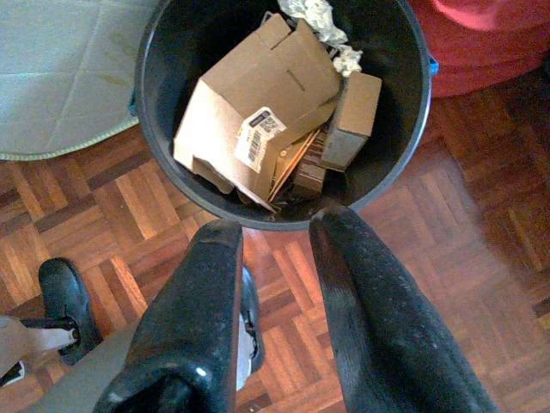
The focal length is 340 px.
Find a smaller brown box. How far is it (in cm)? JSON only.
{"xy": [350, 131], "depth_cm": 39.3}
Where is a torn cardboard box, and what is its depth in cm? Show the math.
Position in the image: (270, 92)
Opposite edges: (211, 181), (309, 28)
Size in the image = sqrt((309 - 211)^2 + (181 - 28)^2) = 182 px
Physical size ≈ 21.5 cm
Depth = focal length * physical size / size in the image = 340 * 21.5 / 182 = 40.2 cm
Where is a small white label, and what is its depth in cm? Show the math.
Position in the image: (262, 126)
Opposite edges: (242, 161), (271, 113)
Size in the image = sqrt((271 - 242)^2 + (161 - 113)^2) = 56 px
Physical size ≈ 7.9 cm
Depth = focal length * physical size / size in the image = 340 * 7.9 / 56 = 48.0 cm
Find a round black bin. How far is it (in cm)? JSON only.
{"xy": [190, 34], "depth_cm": 39.1}
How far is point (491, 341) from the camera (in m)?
0.640
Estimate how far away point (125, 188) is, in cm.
63.8
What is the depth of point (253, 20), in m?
0.422
